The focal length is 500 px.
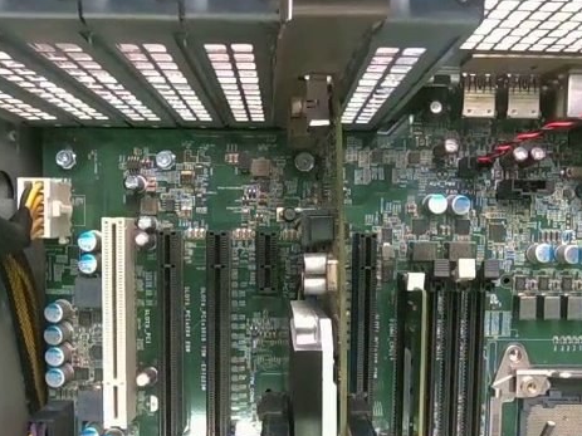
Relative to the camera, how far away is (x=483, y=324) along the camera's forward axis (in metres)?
0.208

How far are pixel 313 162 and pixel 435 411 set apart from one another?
120 millimetres

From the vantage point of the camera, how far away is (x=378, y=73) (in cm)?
13.8

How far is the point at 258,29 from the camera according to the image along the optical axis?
11.0 centimetres

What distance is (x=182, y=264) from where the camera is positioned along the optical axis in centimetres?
21.0

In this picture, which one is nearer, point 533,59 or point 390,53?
point 390,53

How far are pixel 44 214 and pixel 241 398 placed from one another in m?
0.109

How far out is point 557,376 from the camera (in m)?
0.208

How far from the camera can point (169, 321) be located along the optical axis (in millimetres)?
209

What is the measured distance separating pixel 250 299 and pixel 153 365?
0.165ft

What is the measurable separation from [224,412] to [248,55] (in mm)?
150

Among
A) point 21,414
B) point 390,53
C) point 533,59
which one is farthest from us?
point 21,414

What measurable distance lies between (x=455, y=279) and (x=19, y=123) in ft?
0.614

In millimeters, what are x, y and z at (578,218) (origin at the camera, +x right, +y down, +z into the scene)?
(125, 0, 213)

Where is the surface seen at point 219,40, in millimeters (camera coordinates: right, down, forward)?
(-16, -40, 116)

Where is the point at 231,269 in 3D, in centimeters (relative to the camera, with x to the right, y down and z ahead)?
(-2.5, 2.2, 21.1)

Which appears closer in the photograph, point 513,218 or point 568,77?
point 568,77

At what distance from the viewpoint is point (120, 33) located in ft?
0.366

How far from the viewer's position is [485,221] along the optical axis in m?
0.213

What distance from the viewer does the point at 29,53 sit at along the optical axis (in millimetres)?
124

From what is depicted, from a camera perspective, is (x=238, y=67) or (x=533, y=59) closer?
(x=238, y=67)

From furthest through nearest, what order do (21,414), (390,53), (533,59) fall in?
(21,414), (533,59), (390,53)

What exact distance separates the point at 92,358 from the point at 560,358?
20.4 centimetres
